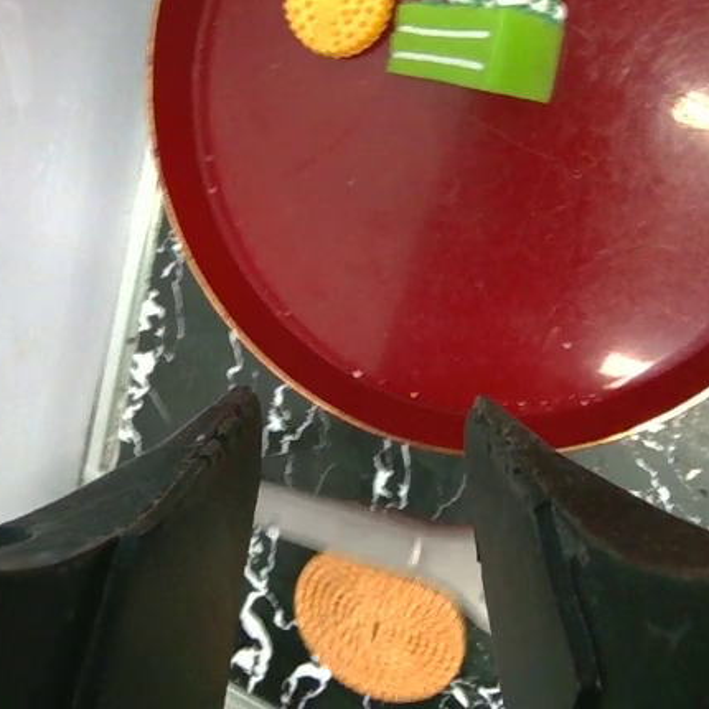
Q1. Seen in the photo, is the orange waffle cookie located at [381, 627] positioned left or right of the red tray located at [556, 256]?
(1) left (2) right
A1. 1

Q2. In this photo, would you say the red tray located at [556, 256] is down or up from the orange waffle cookie located at [381, 627]?
(1) up (2) down
A2. 1

Q3. Moving the gripper 2.3 centimetres ahead, are its fingertips carried past the orange waffle cookie located at [381, 627]?
(1) No (2) Yes
A3. 1

